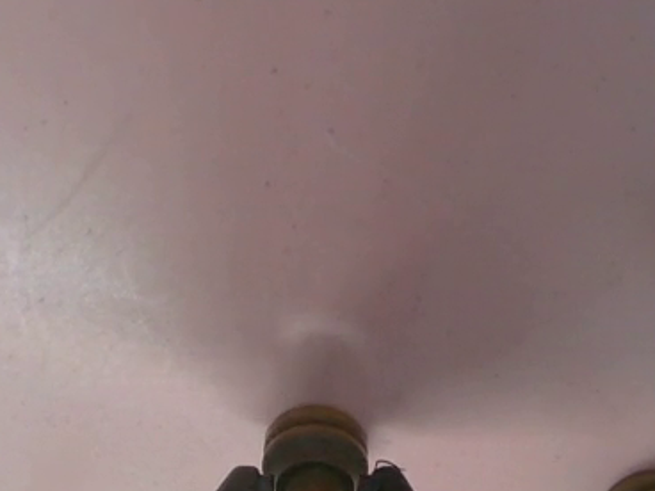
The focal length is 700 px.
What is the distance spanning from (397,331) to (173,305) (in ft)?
0.105

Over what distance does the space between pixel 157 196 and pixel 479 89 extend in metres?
0.043

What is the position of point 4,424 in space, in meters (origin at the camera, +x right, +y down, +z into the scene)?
(-0.050, 0.028, 0.107)

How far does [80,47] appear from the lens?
0.274ft

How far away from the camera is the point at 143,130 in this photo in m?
0.088

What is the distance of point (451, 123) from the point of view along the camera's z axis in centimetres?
8.8

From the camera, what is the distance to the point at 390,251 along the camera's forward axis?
3.74 inches

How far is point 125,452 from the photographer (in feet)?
0.357

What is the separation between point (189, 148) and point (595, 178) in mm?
52

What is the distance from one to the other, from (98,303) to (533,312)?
6.1 cm

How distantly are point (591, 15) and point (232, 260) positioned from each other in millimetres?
54

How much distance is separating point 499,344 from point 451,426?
1.6 centimetres

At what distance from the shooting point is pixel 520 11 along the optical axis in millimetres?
83

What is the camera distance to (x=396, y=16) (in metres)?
0.083

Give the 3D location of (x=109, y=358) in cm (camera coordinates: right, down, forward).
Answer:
(-3.2, 1.7, 10.2)

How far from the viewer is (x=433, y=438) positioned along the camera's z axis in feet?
0.355

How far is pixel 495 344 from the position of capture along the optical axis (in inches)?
3.98

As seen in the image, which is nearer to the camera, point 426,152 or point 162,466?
point 426,152

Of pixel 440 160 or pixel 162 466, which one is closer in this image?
pixel 440 160

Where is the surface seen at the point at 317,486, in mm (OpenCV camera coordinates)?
(-1, 33, 95)
